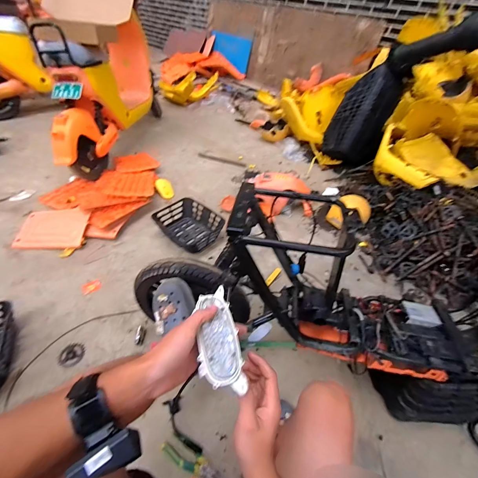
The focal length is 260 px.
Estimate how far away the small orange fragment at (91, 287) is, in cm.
114.1
